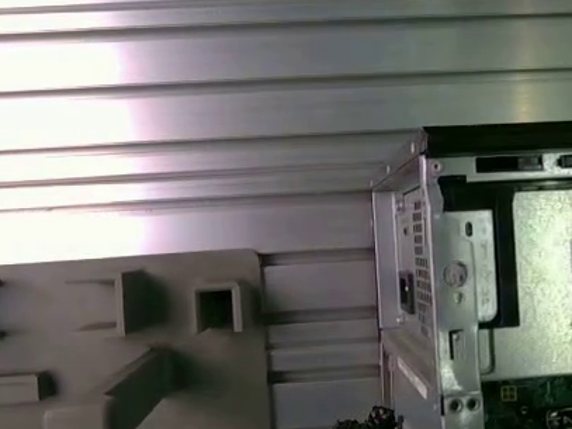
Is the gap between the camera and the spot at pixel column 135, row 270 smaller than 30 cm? No
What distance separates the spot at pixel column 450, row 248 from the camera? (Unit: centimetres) Roughly 20.7 cm
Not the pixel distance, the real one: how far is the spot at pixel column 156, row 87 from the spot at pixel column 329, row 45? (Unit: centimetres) Roughly 12.2 cm
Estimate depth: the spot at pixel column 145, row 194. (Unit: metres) Roughly 0.384 m
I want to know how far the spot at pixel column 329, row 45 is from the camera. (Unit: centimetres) Roughly 38.5 cm
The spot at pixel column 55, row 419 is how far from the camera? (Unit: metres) Roughly 0.233 m
